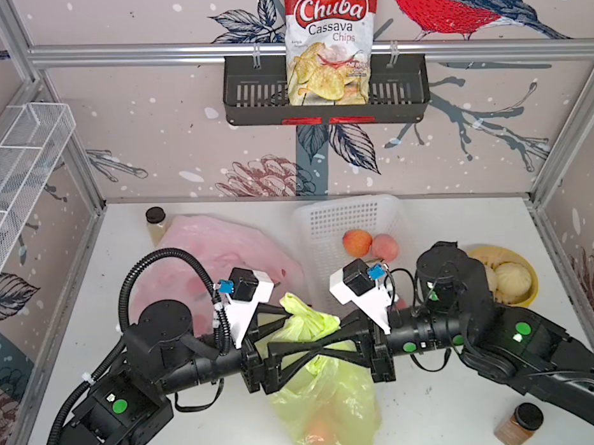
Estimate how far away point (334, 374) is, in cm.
60.2
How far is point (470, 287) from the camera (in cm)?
48.3
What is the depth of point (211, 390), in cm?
59.5
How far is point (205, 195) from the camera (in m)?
1.273
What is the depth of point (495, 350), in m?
0.488
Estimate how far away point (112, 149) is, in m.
1.173
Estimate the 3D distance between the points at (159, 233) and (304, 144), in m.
0.422
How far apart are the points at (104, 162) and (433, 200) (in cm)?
86.1
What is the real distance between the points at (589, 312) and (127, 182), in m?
1.184
